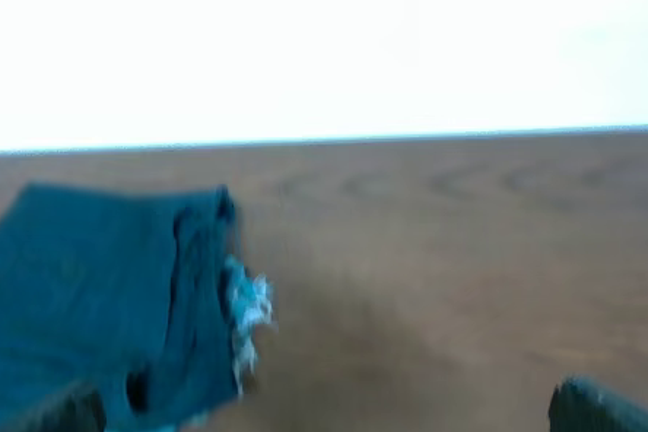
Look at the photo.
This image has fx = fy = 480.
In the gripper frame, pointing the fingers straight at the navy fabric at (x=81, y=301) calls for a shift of 0.22m to the left and 0.16m down.
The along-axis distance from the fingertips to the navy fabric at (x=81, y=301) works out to 0.27m.
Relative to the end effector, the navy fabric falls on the left.
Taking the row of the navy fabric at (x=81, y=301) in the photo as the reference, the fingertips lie below it.
